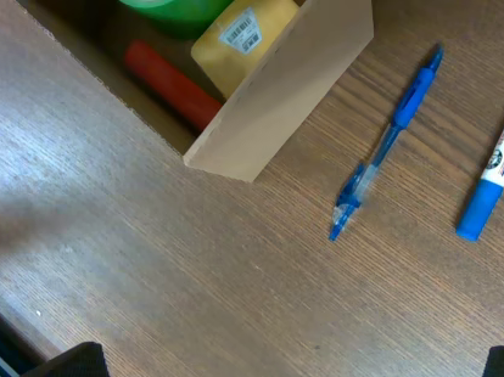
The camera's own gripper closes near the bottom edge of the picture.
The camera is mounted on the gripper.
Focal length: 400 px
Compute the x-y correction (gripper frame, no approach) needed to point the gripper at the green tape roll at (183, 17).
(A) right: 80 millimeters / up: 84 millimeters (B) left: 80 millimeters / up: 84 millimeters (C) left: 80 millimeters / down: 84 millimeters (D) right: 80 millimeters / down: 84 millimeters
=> B
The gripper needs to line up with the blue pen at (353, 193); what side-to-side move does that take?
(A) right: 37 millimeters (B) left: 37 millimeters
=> A
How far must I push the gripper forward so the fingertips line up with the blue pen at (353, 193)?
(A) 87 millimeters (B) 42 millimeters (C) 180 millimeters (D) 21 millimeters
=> C
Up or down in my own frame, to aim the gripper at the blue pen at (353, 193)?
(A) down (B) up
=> A
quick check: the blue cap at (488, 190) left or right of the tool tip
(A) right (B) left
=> A
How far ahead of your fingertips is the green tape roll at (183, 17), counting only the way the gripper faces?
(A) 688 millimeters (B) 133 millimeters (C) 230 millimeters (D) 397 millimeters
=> C
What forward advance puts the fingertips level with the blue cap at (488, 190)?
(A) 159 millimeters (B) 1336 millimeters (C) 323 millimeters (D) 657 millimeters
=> A
